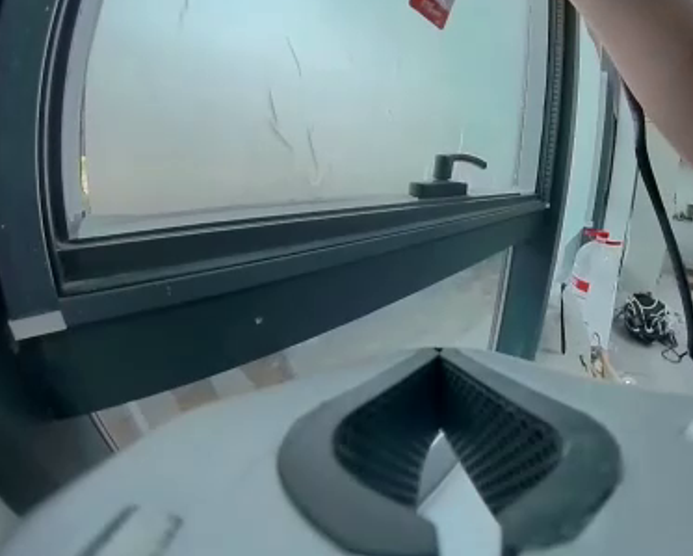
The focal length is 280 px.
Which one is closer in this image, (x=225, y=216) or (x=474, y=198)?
(x=225, y=216)

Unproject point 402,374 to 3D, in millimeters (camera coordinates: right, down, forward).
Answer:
(18, 34, 97)

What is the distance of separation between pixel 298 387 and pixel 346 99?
27.5 centimetres

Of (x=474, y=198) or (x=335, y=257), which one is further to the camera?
(x=474, y=198)

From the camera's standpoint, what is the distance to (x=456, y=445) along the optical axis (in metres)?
0.11

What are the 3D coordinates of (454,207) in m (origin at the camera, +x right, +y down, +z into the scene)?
(0.137, -0.089, 0.336)

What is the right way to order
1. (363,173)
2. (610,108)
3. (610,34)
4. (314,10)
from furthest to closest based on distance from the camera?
(610,108) → (363,173) → (314,10) → (610,34)

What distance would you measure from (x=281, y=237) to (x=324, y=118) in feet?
0.44

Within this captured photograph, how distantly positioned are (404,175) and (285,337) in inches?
9.45

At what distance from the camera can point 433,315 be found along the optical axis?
1.765 ft

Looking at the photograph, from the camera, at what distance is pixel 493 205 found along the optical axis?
1.325ft

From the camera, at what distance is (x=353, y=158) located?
292mm

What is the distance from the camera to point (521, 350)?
2.564 ft

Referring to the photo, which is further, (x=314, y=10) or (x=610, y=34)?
(x=314, y=10)

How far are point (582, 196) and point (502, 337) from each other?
1.34 meters

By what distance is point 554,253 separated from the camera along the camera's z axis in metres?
0.62

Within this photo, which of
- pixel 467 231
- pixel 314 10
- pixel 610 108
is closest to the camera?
pixel 314 10

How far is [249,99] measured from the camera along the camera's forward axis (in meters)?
0.21

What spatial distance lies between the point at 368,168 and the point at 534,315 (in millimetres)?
702

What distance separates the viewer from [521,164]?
0.56 metres

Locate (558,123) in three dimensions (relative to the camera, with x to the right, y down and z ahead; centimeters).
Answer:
(49.9, -36.2, 47.2)

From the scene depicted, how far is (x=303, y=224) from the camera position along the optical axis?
0.734 feet

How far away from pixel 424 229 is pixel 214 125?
0.22 metres
